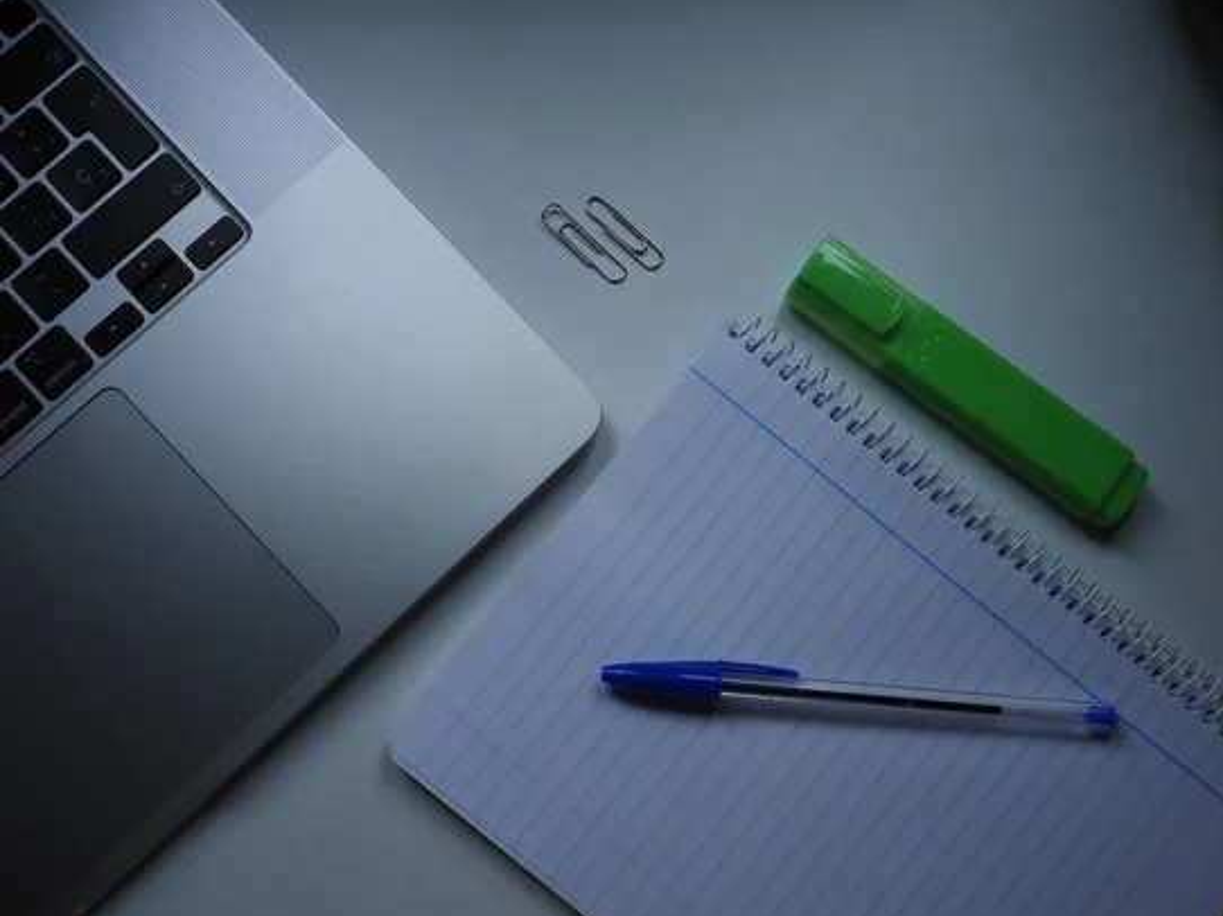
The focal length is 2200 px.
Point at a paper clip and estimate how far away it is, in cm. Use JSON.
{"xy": [583, 244], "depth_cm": 64.7}
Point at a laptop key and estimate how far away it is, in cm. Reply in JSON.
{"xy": [132, 215], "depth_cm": 60.9}
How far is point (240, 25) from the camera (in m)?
0.636
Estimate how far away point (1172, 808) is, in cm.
62.6
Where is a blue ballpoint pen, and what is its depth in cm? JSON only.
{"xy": [833, 691], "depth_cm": 62.4}
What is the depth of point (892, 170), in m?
0.655
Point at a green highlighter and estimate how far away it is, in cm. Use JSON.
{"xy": [969, 386], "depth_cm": 63.7}
